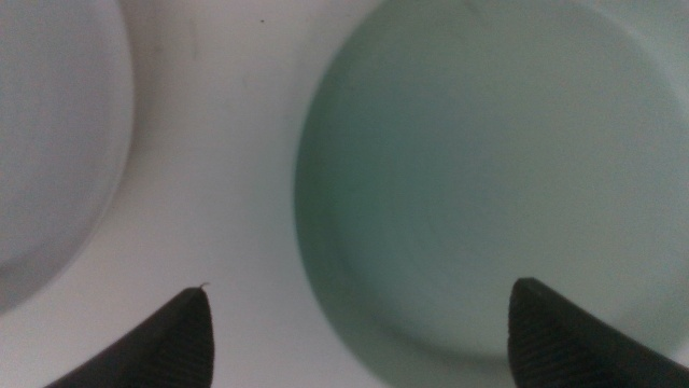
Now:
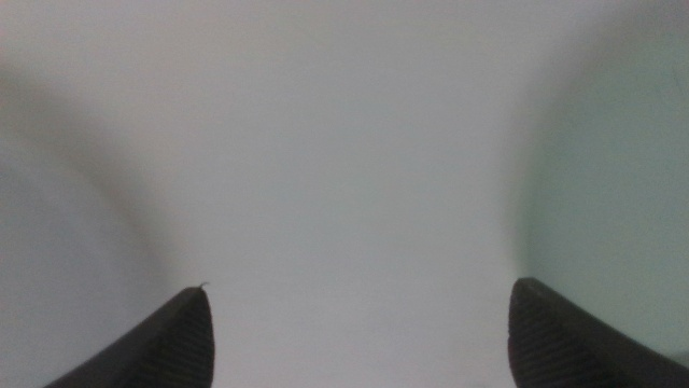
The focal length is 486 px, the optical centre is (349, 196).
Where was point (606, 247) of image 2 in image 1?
out of view
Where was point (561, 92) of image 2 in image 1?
out of view
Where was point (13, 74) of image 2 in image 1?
out of view
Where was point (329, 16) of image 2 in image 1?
out of view
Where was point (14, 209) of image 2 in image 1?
out of view
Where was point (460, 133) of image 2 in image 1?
out of view
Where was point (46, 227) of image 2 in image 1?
out of view
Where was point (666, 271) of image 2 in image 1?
out of view
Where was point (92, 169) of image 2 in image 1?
out of view
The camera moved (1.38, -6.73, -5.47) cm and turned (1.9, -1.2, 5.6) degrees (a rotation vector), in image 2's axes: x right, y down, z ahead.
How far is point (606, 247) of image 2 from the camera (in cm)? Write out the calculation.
Match in image 1: out of view, so can't triangulate
Estimated depth ≈ 24.6 cm
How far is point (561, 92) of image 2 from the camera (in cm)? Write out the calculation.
Match in image 1: out of view, so can't triangulate
Estimated depth ≈ 23.6 cm
